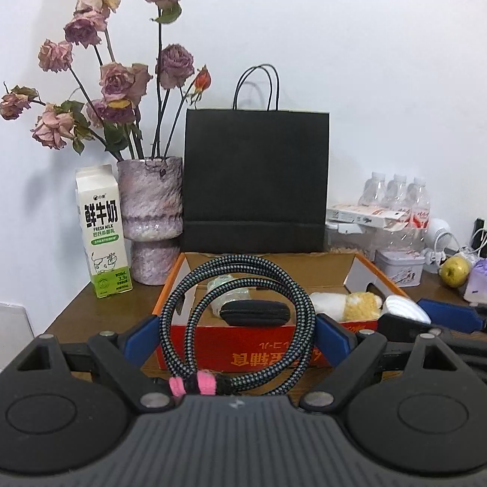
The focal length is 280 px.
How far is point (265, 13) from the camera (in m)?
0.45
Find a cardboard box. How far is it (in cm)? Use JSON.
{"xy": [223, 347], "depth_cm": 28.9}
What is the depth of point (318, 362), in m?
0.30
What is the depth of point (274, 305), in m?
0.28
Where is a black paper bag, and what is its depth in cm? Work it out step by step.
Position in the image: (256, 175)
Endpoints: (183, 180), (327, 183)
Span in pixels = sqrt((327 - 183)^2 + (183 - 180)^2) = 144 px
Actual span ≈ 24.9 cm
Distance from the camera = focal length * actual span / span in pixels = 280 * 24.9 / 144 = 48.4 cm
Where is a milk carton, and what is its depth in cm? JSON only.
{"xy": [98, 200], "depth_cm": 42.4}
